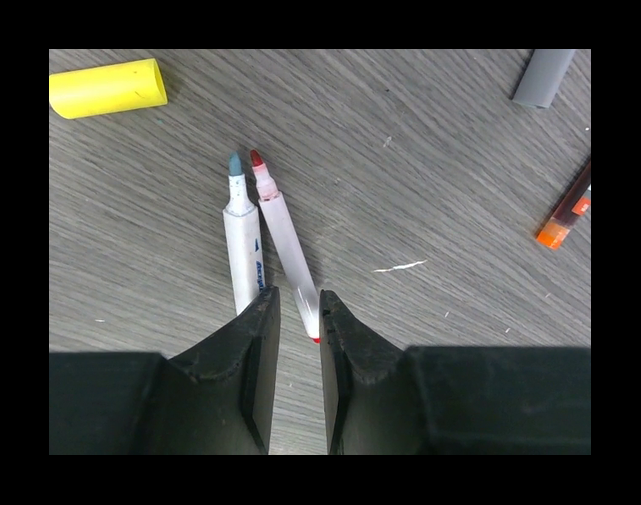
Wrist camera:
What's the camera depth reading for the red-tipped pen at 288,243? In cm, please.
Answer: 13.9
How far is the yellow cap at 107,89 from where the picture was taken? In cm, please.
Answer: 10.1
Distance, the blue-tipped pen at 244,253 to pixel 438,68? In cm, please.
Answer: 9.5
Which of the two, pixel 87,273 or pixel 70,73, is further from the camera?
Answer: pixel 87,273
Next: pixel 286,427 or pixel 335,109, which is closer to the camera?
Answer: pixel 335,109
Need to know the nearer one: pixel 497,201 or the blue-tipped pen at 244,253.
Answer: blue-tipped pen at 244,253
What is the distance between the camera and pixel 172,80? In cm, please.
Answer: 11.2
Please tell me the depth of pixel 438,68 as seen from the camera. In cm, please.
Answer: 12.9
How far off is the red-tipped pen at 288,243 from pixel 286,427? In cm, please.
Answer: 11.2
